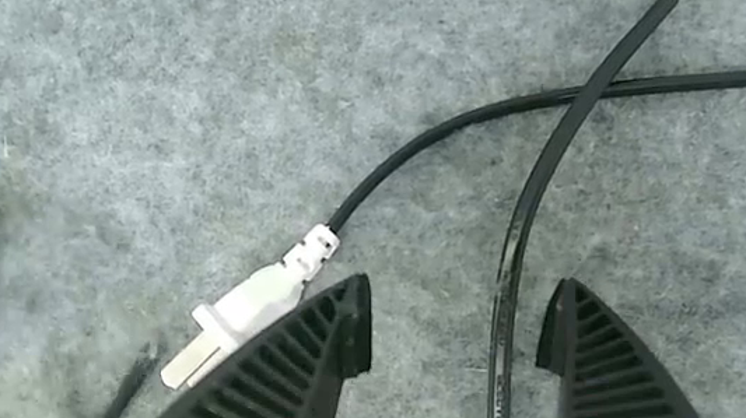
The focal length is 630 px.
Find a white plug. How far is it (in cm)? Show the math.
Location: (272, 292)
Endpoints: (161, 372), (337, 237)
Size in the image = √((337 - 161)² + (372 - 237)²) = 222 px
Real size ≈ 6.2 cm
Depth = focal length · real size / size in the image = 630 · 6.2 / 222 = 17.6 cm
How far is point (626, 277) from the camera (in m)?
0.16
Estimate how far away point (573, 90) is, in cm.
16.3
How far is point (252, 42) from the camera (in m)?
0.18
